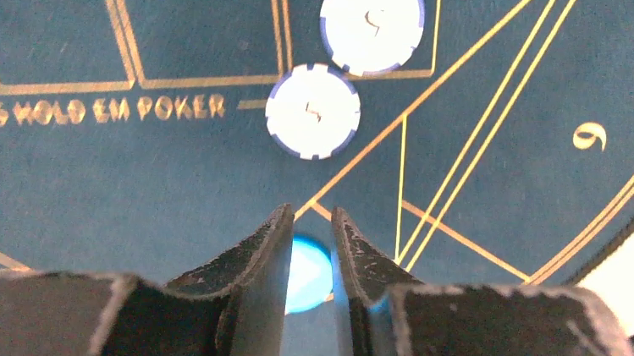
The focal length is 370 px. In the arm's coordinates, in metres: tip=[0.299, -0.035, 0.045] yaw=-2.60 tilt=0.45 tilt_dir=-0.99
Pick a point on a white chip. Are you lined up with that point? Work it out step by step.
White chip: pixel (313, 101)
Where the gripper would land: (315, 182)
Offset right in the picture ≈ 0.000 m
Offset up in the picture ≈ 0.040 m
Picture right, in the arm's axes = (cos(yaw), sin(yaw)) = (cos(-2.60), sin(-2.60)) = (-0.857, -0.516)
Picture up, in the arm's axes = (-sin(yaw), cos(yaw)) = (0.516, -0.857)
Move = offset right × picture right + offset up × picture up = 0.000 × (-0.857, -0.516) + 0.040 × (0.516, -0.857) = (0.021, -0.034) m
Target = tip + move = (0.299, -0.035) + (0.021, -0.034) = (0.320, -0.069) m
Distance to move = √(0.021² + (-0.034)²) = 0.040 m
Lined up (within 0.02 m)? 0.040 ≥ 0.02, so no
